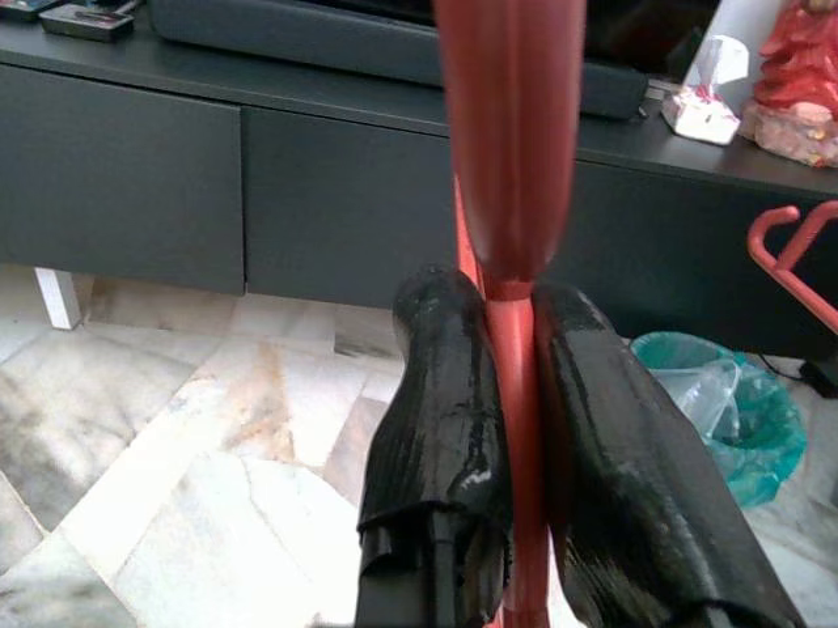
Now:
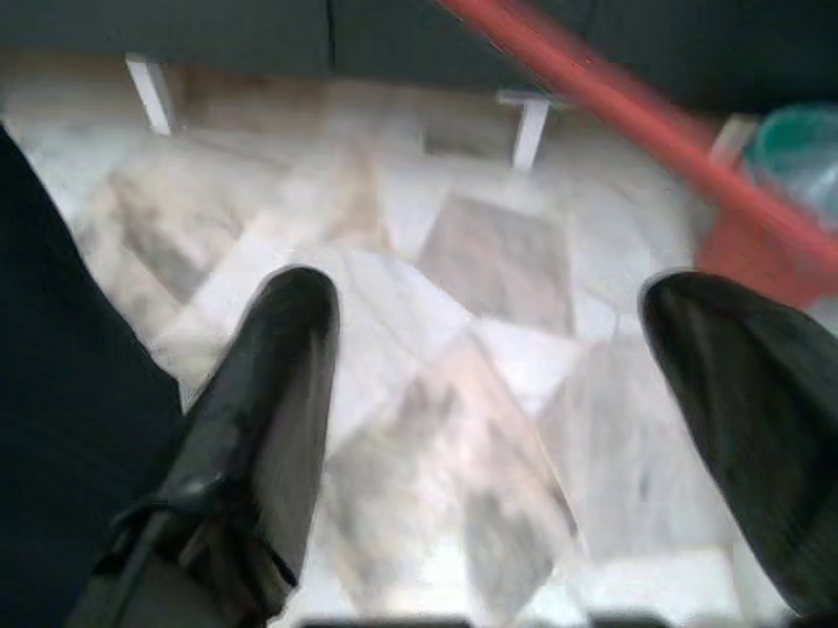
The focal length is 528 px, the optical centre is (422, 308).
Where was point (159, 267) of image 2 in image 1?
[26, 483]
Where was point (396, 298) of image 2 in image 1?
[298, 515]
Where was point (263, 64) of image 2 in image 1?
[178, 275]
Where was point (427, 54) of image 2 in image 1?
[339, 274]
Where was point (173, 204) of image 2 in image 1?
[58, 407]
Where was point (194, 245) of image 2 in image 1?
[75, 455]
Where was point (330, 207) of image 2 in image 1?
[235, 410]
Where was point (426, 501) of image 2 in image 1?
out of view
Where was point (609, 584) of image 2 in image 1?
out of view
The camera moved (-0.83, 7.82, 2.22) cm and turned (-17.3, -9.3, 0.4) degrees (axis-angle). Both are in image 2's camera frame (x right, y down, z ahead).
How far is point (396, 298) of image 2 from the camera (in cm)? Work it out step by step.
Same point in image 1: (298, 515)
Lens distortion: small
Without the rotation = (298, 515) rotated by (17.3, 9.3, -0.4) degrees = (392, 343)
Parallax in y = 343 - 298 = 45 px
Pixels from centre = 343 - 308 = 35 px
Depth = (focal length * move down - pixels from centre * move ahead) / parallax = (528 * 7.82 - 35 * 2.22) / 45 = (4128.96 - 77.7) / 45 = 4051.26 / 45 = 90.0 cm
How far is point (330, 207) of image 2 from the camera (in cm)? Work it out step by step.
Same point in image 1: (235, 410)
Lens distortion: small
Without the rotation = (235, 410) rotated by (17.3, 9.3, -0.4) degrees = (329, 249)
Parallax in y = 249 - 207 = 42 px
Pixels from centre = 249 - 308 = -59 px
Depth = (focal length * move down - pixels from centre * move ahead) / parallax = (528 * 7.82 - (-59) * 2.22) / 42 = (4128.96 - (-130.98)) / 42 = 4259.94 / 42 = 101.4 cm
